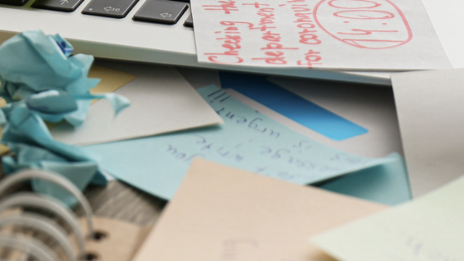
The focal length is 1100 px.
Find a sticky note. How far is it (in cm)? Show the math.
Position in the image: (225, 149)
Endpoints: (85, 151), (384, 158)
Span in pixels = √((384 − 85)² + (158 − 151)²) = 299 px
Real span ≈ 8.4 cm
Depth = focal length × real span ÷ span in pixels = 1100 × 8.4 ÷ 299 = 30.9 cm
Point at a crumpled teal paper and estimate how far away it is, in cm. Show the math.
Position in the image: (43, 102)
Endpoints: (26, 31), (58, 195)
Span in pixels = √((58 − 26)² + (195 − 31)²) = 167 px
Real span ≈ 4.8 cm
Depth = focal length × real span ÷ span in pixels = 1100 × 4.8 ÷ 167 = 31.6 cm
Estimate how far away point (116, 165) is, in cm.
30.6
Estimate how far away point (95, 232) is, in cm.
28.6
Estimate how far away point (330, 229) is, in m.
0.282
